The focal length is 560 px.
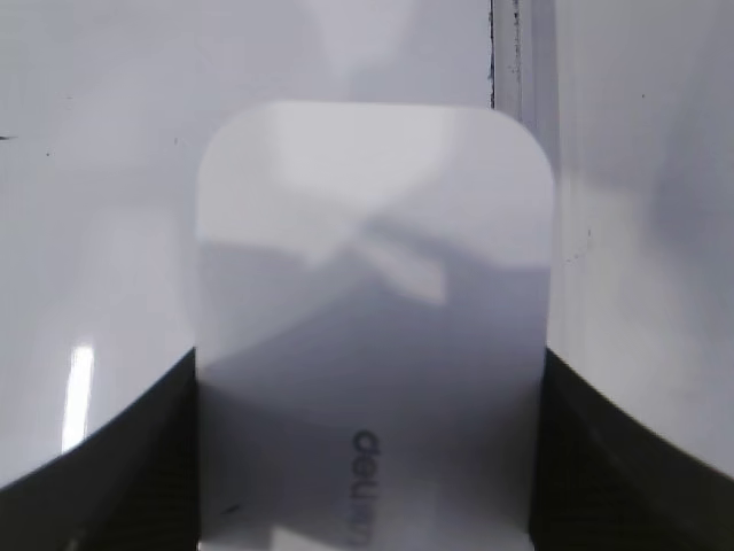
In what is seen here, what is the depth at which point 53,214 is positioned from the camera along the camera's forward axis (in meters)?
0.27

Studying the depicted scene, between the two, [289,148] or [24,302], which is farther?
[24,302]

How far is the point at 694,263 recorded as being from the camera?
0.24 meters

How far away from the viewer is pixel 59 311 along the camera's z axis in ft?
0.86

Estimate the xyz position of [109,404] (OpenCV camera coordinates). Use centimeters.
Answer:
(-11.7, 6.7, 25.4)

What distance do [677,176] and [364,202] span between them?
201 mm

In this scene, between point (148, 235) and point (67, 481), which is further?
point (148, 235)

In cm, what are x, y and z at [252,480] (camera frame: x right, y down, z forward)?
(-2.0, 3.9, 9.8)

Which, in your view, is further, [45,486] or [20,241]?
[20,241]

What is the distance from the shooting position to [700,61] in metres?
0.25

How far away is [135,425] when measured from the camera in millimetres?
81

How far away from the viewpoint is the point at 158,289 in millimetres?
259

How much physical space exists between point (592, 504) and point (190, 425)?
0.203 feet

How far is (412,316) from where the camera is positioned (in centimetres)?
9.5

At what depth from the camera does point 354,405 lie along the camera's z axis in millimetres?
96

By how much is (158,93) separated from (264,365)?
0.22 metres

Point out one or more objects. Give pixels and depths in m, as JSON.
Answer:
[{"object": "eraser", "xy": [373, 299], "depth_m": 0.095}]

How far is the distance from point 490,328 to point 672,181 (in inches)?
7.39
